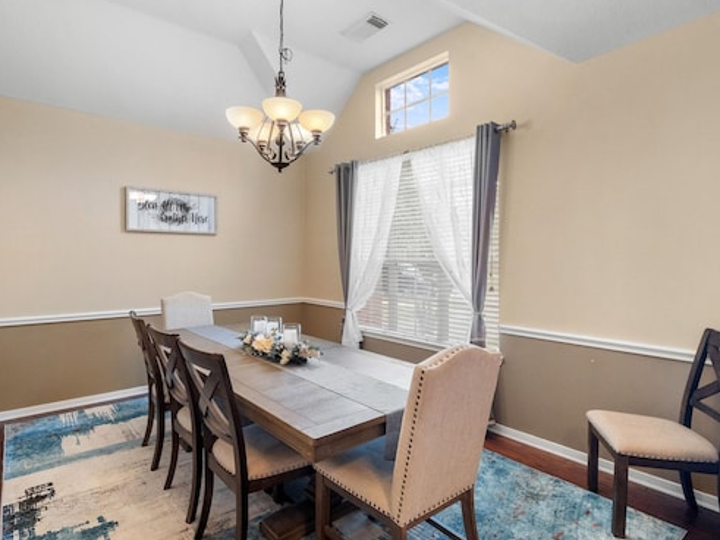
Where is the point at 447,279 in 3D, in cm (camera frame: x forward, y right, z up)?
(357, 73, -7)

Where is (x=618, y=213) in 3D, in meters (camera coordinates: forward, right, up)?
(2.72, 1.60, 0.36)

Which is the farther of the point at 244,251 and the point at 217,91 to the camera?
the point at 244,251

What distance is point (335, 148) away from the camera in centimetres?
458

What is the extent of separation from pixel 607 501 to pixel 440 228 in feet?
6.81

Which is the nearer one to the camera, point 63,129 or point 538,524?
point 538,524

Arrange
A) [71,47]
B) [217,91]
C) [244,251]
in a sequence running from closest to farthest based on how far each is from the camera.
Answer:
1. [71,47]
2. [217,91]
3. [244,251]

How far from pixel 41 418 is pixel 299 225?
3241mm

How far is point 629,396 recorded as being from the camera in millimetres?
2715

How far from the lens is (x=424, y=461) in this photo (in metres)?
1.57

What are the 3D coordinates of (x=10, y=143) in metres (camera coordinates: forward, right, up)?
(3.09, -2.93, 1.07)

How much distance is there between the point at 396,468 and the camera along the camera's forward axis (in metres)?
1.54

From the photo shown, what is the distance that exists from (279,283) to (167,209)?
1.59 meters

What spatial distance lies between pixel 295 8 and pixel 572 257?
2797 millimetres

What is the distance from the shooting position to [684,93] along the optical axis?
2.48 metres

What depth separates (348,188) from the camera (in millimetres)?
4307

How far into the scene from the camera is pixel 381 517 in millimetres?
1616

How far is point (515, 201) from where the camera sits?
3.17 metres

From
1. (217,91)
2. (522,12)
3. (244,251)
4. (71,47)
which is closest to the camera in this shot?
(522,12)

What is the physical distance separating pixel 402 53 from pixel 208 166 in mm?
2286

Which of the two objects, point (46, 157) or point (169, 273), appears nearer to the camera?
point (46, 157)

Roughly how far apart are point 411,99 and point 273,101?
1.99m

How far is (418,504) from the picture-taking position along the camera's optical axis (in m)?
1.61
